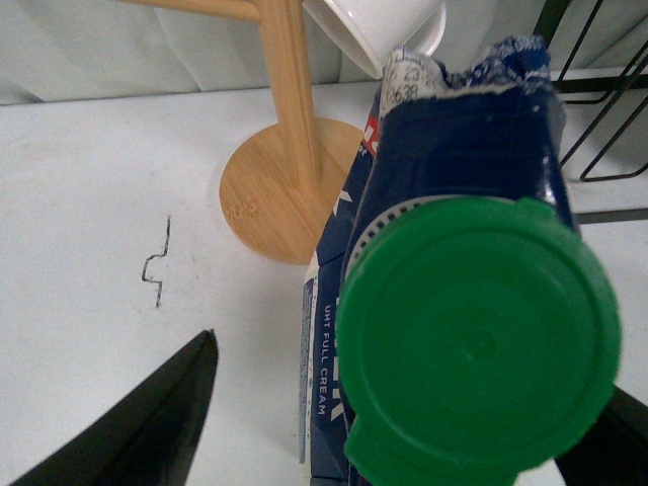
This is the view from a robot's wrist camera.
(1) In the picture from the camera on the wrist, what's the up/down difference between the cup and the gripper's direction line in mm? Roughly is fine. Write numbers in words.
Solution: Up: sixty-six millimetres
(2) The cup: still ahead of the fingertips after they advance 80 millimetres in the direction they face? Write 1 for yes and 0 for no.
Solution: 1
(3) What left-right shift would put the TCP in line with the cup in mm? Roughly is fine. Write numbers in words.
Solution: Right: nine millimetres
